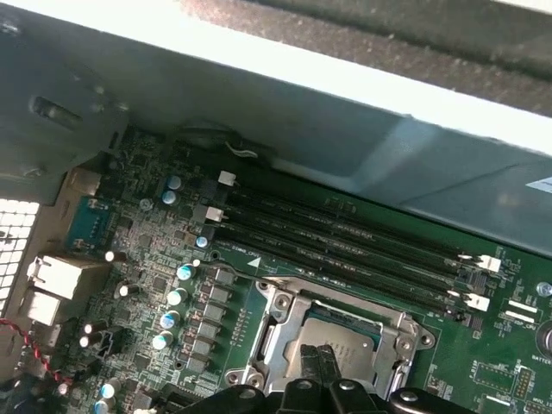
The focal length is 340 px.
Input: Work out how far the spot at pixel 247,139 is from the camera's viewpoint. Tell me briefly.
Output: Maybe 15.5 cm.
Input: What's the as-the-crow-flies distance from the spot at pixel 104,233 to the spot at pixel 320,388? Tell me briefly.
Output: 15.2 cm
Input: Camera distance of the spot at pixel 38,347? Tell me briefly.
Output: It's about 18.2 cm away.
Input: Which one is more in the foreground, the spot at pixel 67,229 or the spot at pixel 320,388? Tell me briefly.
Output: The spot at pixel 320,388.
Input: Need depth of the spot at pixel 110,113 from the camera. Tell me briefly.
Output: 15.1 cm from the camera.
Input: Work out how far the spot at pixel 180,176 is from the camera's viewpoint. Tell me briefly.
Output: The depth is 19.8 cm.
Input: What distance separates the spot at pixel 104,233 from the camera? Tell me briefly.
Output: That's 19.7 cm.
